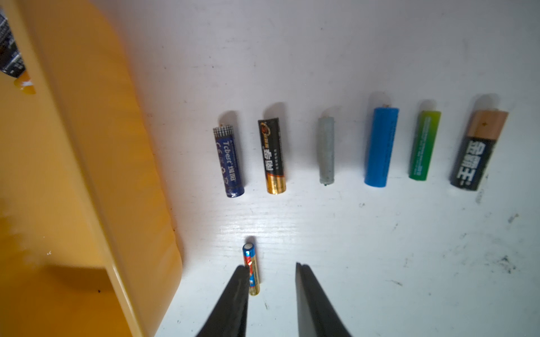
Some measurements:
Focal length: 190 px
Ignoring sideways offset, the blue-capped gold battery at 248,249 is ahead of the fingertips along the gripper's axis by 44 millimeters.
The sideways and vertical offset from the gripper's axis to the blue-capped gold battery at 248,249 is 18 millimeters to the left and 34 millimeters down.
